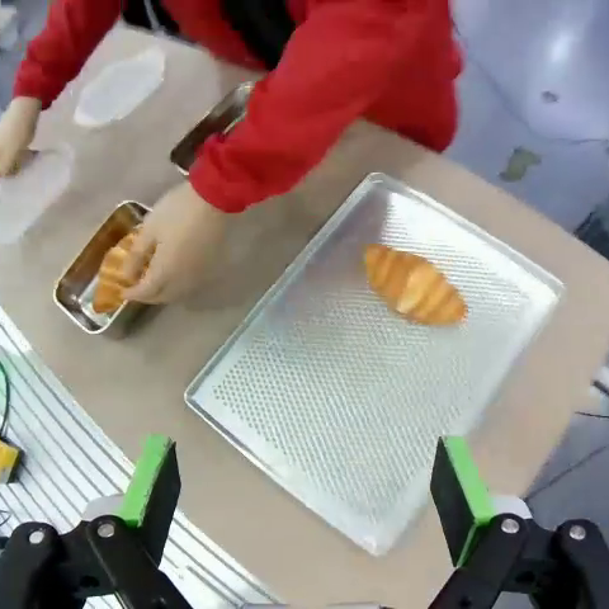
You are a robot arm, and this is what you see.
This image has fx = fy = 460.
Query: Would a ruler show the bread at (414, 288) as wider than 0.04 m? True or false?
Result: True.
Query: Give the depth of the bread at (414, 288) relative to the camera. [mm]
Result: About 525 mm.
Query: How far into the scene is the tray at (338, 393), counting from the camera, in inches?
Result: About 21.3 in.
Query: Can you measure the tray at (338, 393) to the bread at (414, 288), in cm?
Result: About 15.3 cm.
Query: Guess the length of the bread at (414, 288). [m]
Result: About 0.142 m.
